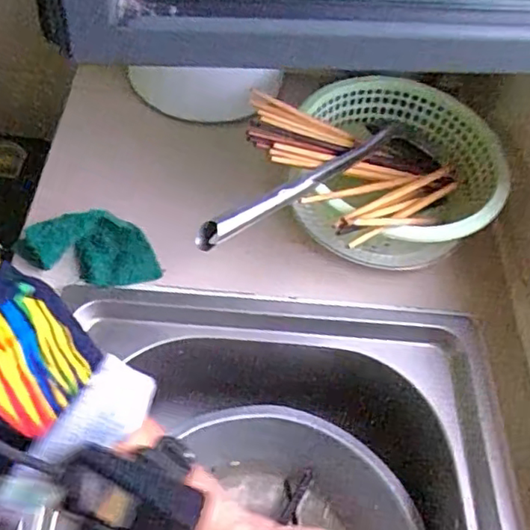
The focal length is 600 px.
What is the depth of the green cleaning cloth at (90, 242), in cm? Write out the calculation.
Edges: (22, 230), (162, 271)
True span ≈ 13.9 cm
Span in the image = √((162 − 22)² + (271 − 230)²) = 146 px
Depth = focal length × true span ÷ span in the image = 600 × 13.9 ÷ 146 = 57.1 cm
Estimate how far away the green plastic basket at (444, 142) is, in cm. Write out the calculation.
Edges: (293, 204), (505, 203)
True span ≈ 22.4 cm
Span in the image = √((505 − 293)² + (204 − 203)²) = 212 px
Depth = focal length × true span ÷ span in the image = 600 × 22.4 ÷ 212 = 63.4 cm
